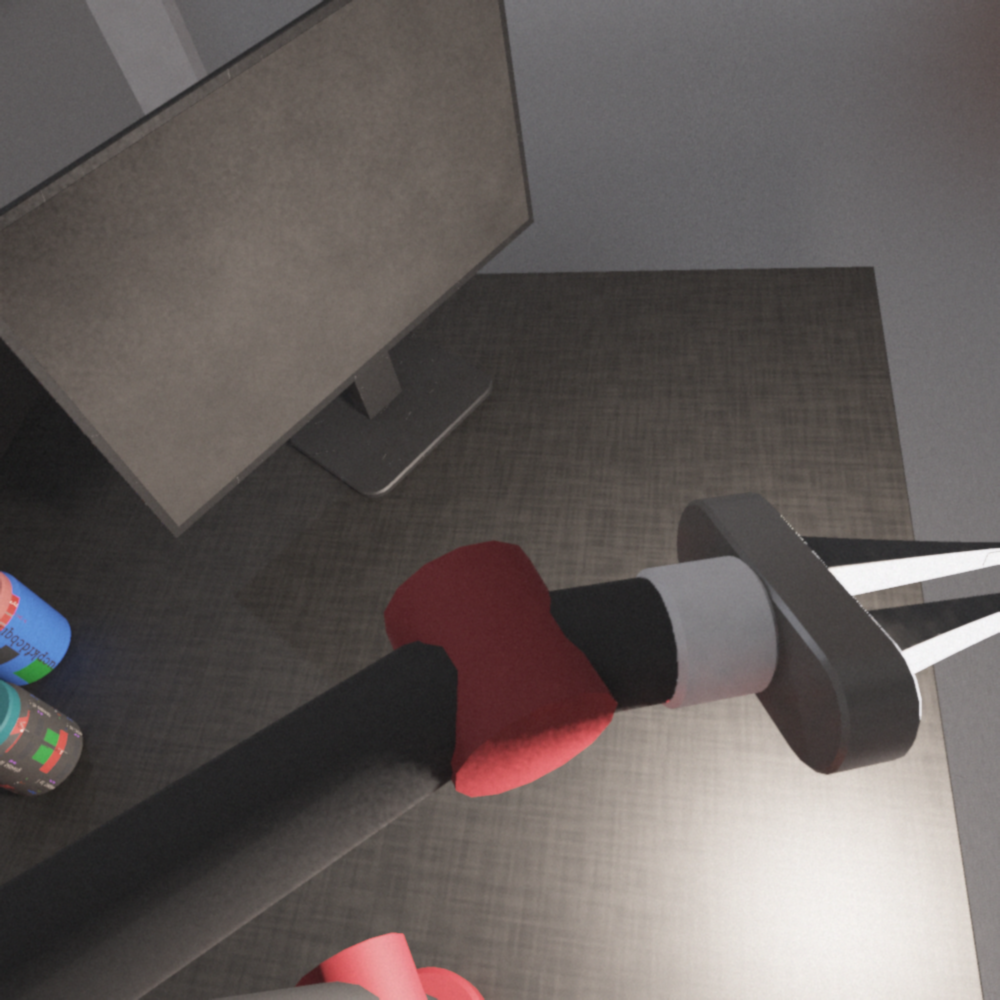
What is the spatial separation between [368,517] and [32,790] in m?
0.418

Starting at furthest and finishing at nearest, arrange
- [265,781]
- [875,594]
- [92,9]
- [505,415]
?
1. [92,9]
2. [505,415]
3. [875,594]
4. [265,781]

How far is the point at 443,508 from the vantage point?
3.063 ft

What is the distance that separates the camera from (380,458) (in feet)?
3.200

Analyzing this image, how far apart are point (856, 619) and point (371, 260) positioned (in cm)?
67.1

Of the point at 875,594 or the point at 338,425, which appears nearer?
the point at 875,594

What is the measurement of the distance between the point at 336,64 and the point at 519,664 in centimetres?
62.2

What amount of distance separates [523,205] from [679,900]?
0.774 m

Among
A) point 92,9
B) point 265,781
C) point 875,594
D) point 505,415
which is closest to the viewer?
point 265,781

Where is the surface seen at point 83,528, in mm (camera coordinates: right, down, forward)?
(-495, 34, 994)

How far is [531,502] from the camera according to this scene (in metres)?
0.921

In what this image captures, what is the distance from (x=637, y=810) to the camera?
0.721 metres

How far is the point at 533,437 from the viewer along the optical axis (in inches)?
38.29

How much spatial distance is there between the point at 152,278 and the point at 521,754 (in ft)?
1.794

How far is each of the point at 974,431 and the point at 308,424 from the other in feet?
4.357

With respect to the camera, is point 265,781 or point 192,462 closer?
point 265,781

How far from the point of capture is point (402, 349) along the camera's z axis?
3.522 feet

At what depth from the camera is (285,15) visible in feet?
10.265

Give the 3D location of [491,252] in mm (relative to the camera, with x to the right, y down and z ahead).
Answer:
(-10, -301, 1019)

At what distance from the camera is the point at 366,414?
39.71 inches

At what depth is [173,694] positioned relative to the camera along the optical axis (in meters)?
0.851

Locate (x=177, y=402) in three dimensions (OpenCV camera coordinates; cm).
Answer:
(-29.7, -9.0, 77.1)
